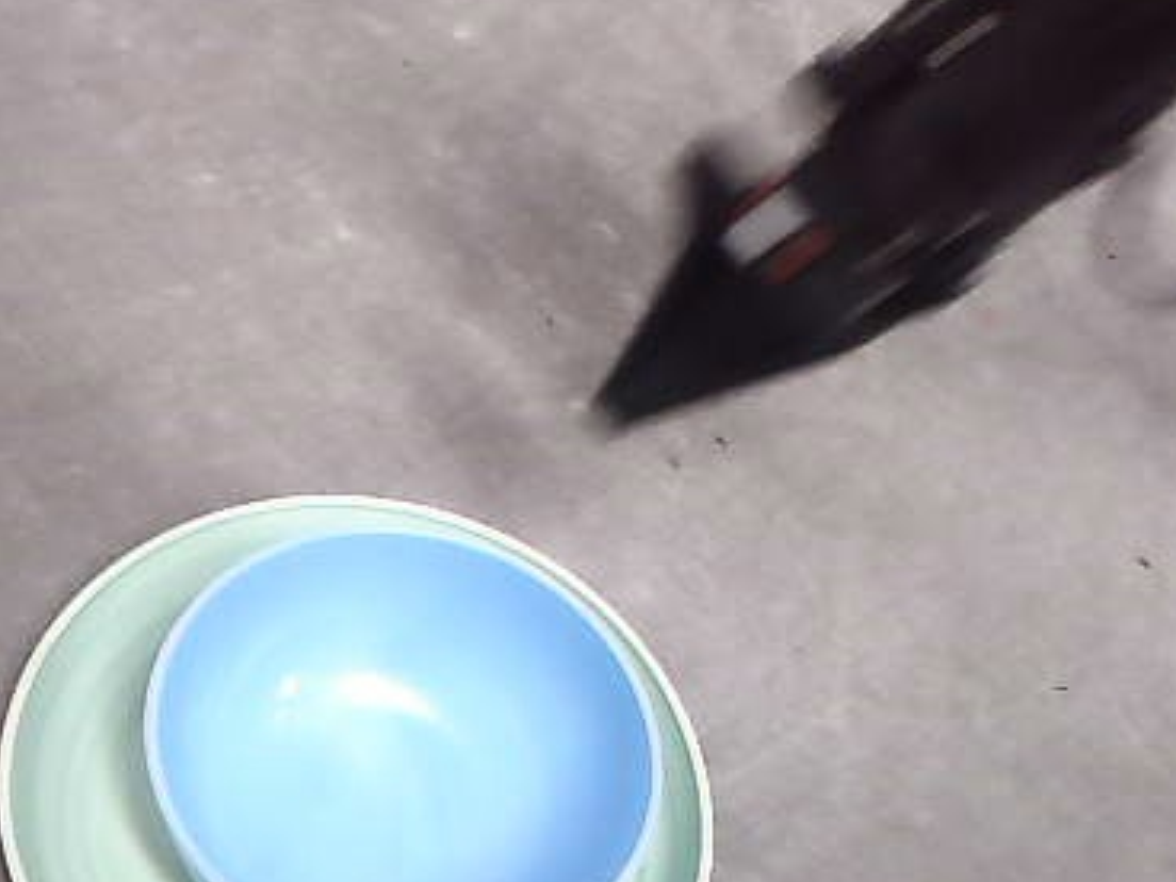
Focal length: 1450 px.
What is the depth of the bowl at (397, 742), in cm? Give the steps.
Real span ≈ 13.9 cm
Edges: (148, 757), (656, 757)
Span in pixels = 656 - 148 = 508 px
Distance = focal length · real span / span in pixels = 1450 · 13.9 / 508 = 39.7 cm
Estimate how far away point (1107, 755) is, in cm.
49.2
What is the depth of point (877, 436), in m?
0.561
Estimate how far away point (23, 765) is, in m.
0.395
